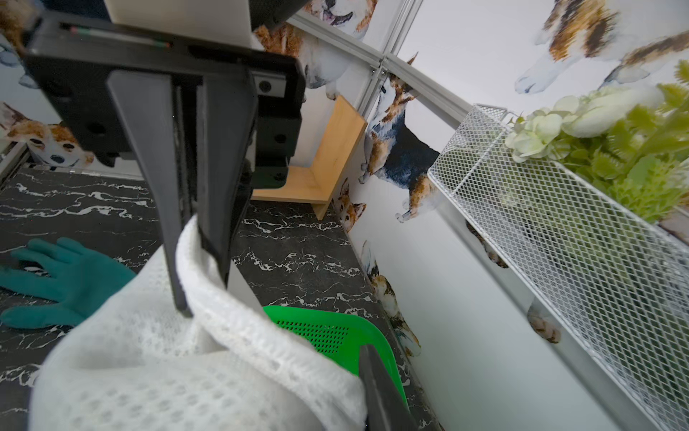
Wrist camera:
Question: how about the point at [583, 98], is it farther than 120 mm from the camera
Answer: yes

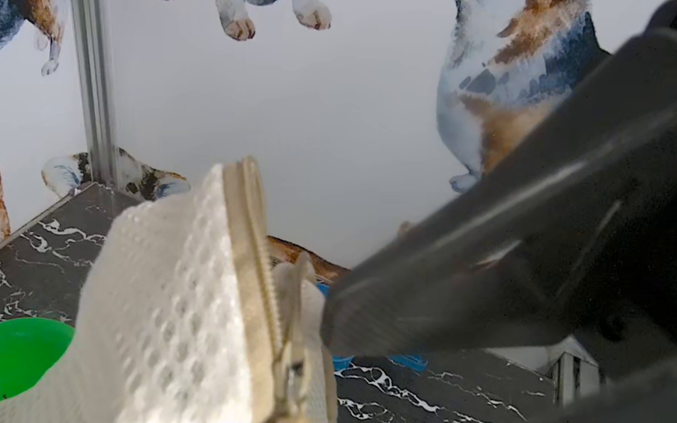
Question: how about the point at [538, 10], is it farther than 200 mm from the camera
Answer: yes

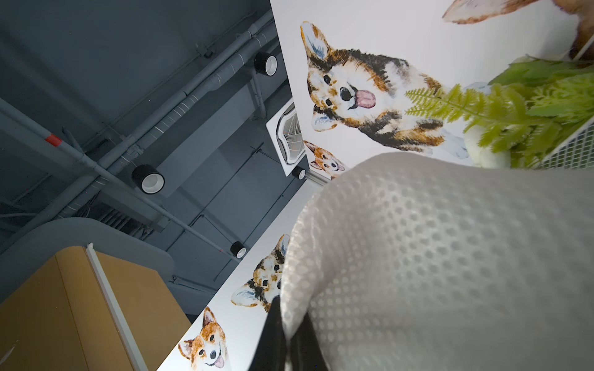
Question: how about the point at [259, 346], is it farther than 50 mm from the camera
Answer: yes

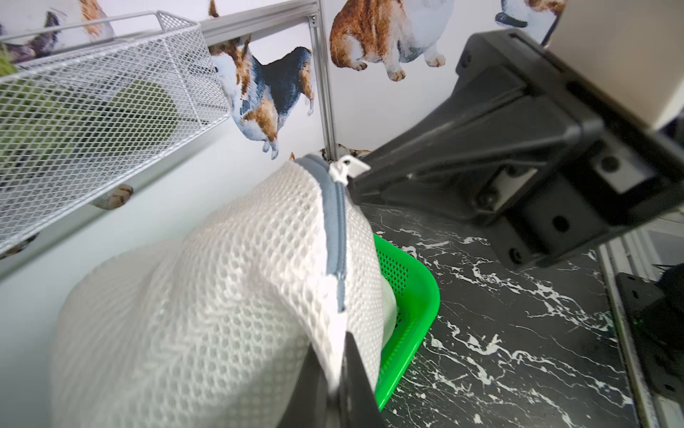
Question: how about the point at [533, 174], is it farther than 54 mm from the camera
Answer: yes

